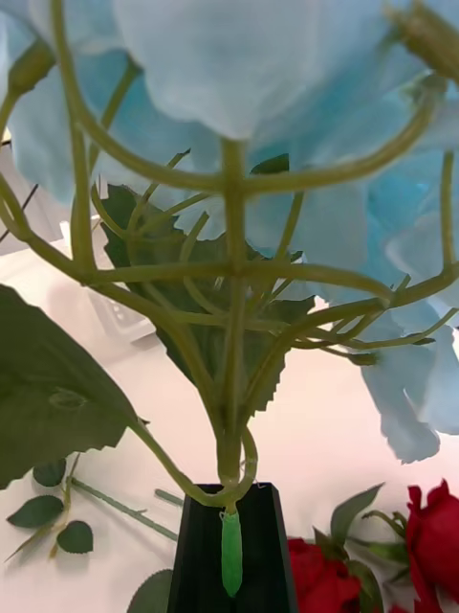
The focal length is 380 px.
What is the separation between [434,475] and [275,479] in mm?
159

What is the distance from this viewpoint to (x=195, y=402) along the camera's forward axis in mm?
479

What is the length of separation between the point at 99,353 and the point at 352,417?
0.368 m

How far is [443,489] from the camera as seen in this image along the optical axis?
306 millimetres

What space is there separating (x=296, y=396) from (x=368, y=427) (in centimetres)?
9.0

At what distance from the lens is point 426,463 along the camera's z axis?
38.5 centimetres

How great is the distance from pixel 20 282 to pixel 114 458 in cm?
50.2

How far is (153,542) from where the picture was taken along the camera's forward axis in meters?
0.356

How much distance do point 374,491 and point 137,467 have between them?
247 millimetres

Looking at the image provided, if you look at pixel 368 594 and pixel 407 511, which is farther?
pixel 407 511

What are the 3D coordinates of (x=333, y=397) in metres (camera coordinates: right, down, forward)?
(0.134, 0.110, 0.463)

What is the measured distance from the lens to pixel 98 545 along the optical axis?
359 millimetres

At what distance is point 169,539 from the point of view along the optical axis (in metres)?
0.357

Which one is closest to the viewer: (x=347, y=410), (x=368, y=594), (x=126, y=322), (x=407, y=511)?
(x=368, y=594)

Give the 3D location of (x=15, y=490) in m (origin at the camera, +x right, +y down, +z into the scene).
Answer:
(-0.232, 0.203, 0.413)

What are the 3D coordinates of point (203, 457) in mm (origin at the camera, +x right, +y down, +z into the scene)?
(-24, 167, 420)

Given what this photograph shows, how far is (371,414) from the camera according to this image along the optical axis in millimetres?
437

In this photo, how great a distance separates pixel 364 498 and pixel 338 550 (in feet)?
0.169

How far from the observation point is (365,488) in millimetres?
373

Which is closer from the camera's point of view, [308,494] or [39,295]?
[308,494]

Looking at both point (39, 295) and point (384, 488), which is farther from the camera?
point (39, 295)

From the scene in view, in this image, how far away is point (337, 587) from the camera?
0.870 feet

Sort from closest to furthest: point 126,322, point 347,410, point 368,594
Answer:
point 368,594 → point 347,410 → point 126,322
